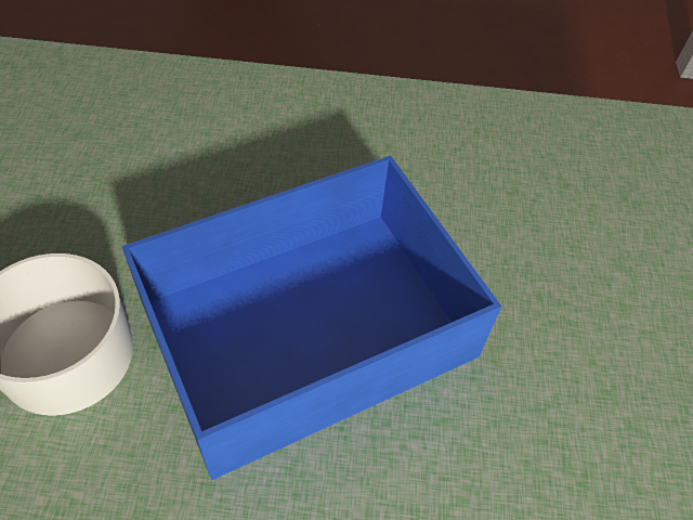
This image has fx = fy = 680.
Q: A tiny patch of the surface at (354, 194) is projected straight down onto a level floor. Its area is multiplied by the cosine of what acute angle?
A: 90 degrees
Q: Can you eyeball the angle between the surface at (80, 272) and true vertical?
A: 2 degrees
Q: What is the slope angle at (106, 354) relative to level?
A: 88 degrees
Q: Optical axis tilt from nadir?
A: 36 degrees
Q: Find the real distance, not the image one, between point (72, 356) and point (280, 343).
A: 16 centimetres
